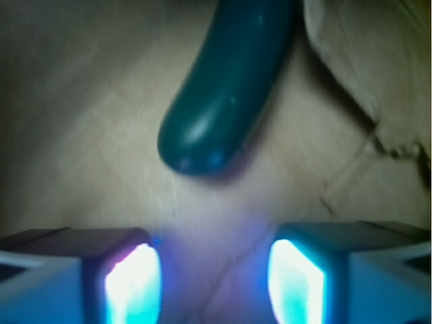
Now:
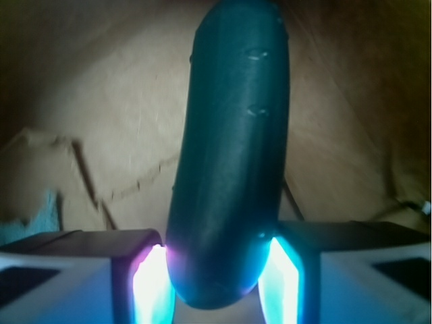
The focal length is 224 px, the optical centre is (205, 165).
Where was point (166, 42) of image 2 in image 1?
[190, 55]
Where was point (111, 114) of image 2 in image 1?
[120, 191]
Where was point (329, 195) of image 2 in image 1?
out of view
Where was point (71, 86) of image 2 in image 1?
[48, 159]
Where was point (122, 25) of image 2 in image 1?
[117, 46]
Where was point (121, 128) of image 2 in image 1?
[141, 212]
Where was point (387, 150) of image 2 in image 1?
out of view
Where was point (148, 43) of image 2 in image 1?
[162, 64]
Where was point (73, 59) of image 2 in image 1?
[47, 115]
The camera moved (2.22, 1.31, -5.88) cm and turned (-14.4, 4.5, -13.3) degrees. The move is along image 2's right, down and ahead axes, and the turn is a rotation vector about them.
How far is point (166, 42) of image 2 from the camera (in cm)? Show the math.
In image 1: (190, 55)
Lens distortion: small
Corrected for the turn = (190, 55) rotated by (14.4, -4.5, 13.3) degrees = (206, -30)
Shift in y = -30 - 42 = -72 px
Pixels from centre = -30 - 165 = -195 px
Depth = (focal length · move down - pixels from centre · move ahead) / shift = (224 · 1.31 - (-195) · (-5.88)) / (-72) = (293.44 - 1146.6) / (-72) = -853.16 / (-72) = 11.8 cm
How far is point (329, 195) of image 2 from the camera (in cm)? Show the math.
In image 1: out of view, so can't triangulate
Depth ≈ 12.5 cm
